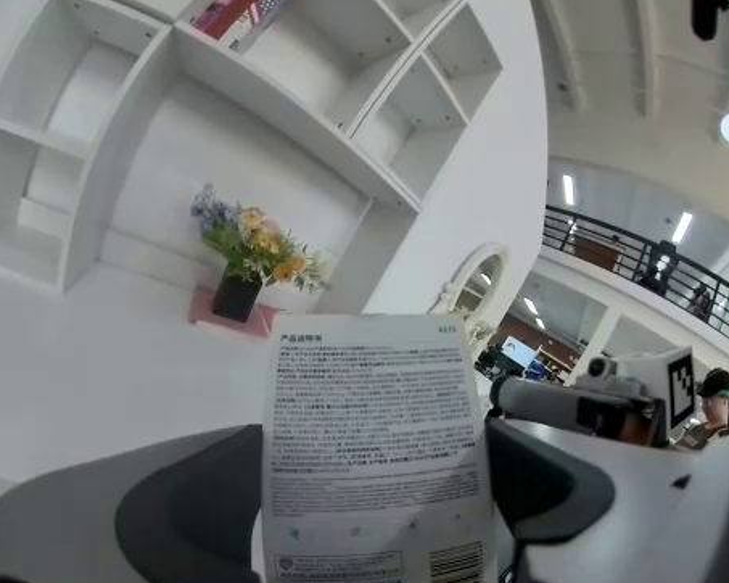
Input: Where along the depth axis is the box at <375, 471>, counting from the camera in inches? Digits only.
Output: 3
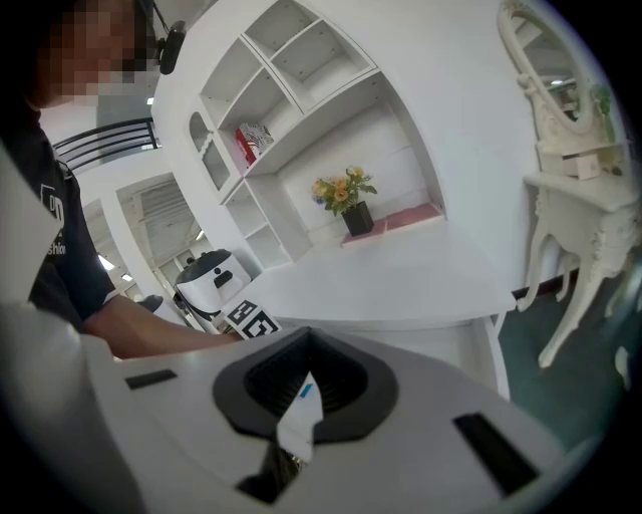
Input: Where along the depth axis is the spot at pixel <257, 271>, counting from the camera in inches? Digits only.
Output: 57
